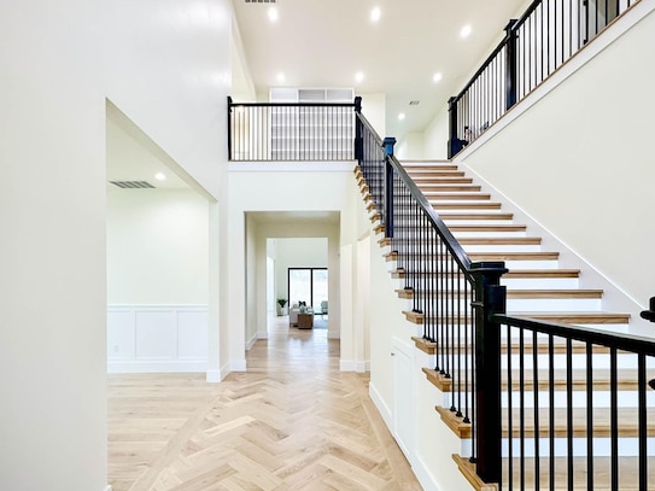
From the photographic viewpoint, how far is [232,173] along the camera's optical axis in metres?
6.11

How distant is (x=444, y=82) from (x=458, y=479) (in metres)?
8.92

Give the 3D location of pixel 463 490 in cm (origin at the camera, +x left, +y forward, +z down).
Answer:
(-65, 199, 117)

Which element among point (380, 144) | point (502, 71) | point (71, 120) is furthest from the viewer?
point (502, 71)

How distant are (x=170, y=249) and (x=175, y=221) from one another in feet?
1.33

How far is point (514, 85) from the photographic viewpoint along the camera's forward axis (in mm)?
4689

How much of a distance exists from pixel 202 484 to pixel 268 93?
879 centimetres

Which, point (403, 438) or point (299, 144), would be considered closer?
point (403, 438)

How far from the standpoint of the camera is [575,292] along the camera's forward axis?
3.03m

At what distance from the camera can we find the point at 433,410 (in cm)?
242

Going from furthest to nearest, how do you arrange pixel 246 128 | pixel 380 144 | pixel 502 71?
pixel 246 128
pixel 502 71
pixel 380 144

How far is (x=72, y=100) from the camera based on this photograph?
82.3 inches

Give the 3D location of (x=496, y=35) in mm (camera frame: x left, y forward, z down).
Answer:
(-3130, 7472, -3890)

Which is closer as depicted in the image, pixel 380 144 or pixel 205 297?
pixel 380 144

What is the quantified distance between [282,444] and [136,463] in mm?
1066

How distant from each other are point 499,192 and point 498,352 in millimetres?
3227

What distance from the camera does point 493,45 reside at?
7.69 metres

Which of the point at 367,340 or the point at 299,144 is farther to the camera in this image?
the point at 299,144

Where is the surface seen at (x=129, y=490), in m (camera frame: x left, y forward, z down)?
(1.26, 2.73, 1.56)

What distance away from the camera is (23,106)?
1.74m

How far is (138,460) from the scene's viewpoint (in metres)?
3.20

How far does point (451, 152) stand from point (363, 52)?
3.06m

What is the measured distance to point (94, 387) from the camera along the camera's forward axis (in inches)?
90.9
